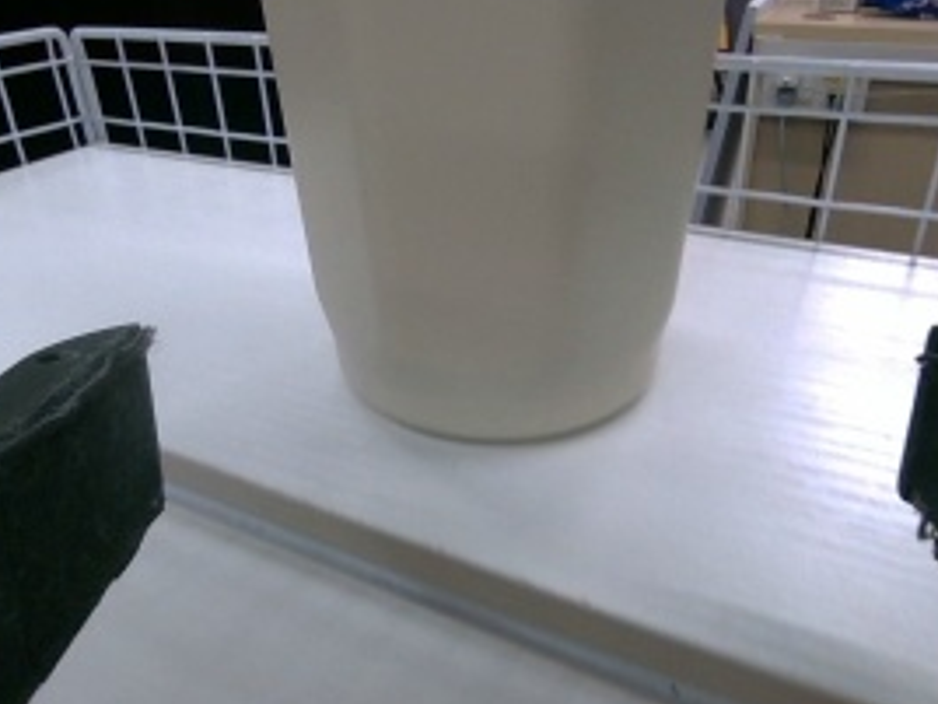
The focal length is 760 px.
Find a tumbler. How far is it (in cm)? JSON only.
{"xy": [495, 145], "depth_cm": 10.9}
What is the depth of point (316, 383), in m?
0.158
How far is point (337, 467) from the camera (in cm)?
13.4
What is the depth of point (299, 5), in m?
0.113
